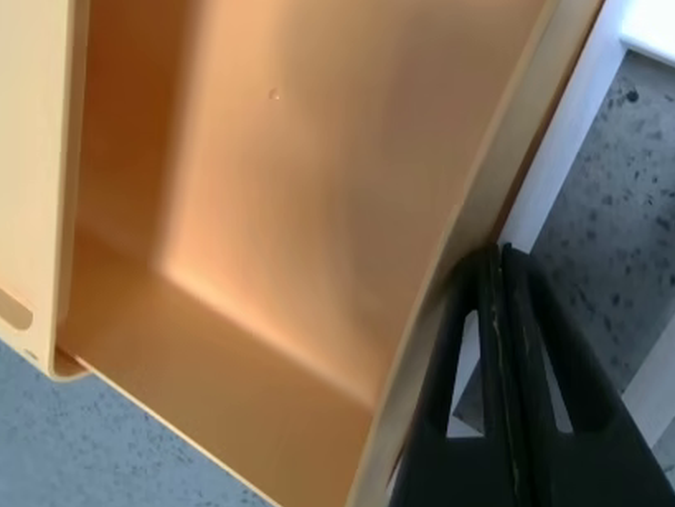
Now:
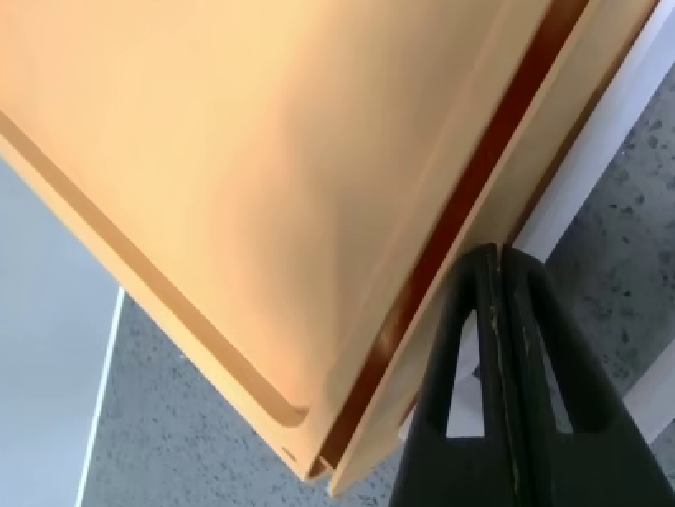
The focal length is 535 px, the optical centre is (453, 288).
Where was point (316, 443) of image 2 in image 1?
[46, 351]
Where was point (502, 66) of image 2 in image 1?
out of view
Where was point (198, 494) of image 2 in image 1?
[71, 475]
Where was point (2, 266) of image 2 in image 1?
out of view
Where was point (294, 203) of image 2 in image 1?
out of view
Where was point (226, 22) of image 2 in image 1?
out of view
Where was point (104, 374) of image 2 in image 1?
out of view
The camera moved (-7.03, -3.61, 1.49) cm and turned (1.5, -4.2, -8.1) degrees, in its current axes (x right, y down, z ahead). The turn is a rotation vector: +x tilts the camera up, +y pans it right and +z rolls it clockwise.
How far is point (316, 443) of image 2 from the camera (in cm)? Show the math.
Same point in image 1: (46, 351)
Lens distortion: small
With the camera's turn undone = (46, 351) rotated by (-1.5, 4.2, 8.1) degrees = (99, 309)
Disparity in x = 99 - 316 = -217 px
Pixels from centre = 99 - 453 = -354 px
Depth = (focal length * move right - pixels from centre * move ahead) / disparity = (535 * (-7.03) - (-354) * 1.49) / (-217) = (-3761.05 - (-527.46)) / (-217) = -3233.59 / (-217) = 14.9 cm
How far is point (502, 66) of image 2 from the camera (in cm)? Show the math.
Same point in image 1: out of view, so can't triangulate
Estimated depth: about 10.1 cm
